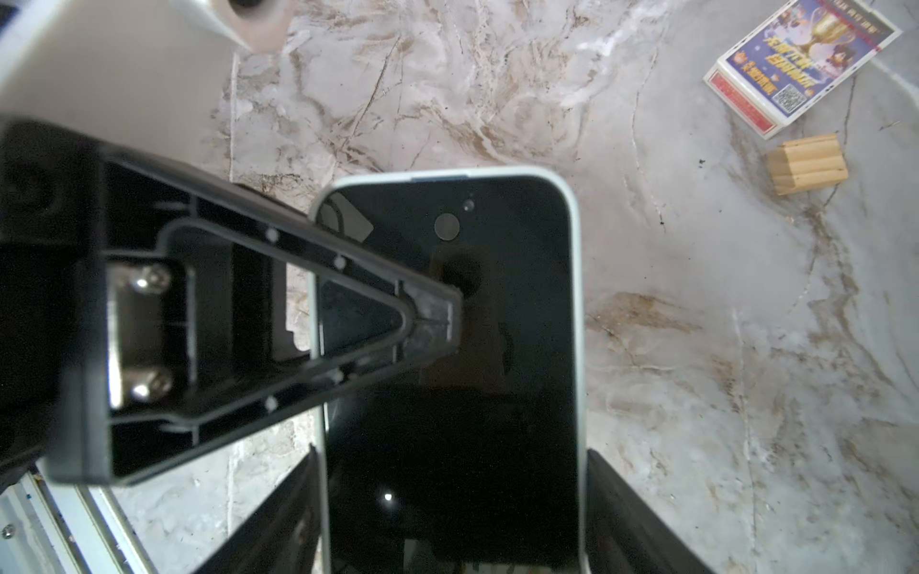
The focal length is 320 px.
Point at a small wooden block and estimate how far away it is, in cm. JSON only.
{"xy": [805, 162], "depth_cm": 20.3}
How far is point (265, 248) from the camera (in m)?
0.07
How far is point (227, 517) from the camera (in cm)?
24.2
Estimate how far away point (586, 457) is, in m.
0.09
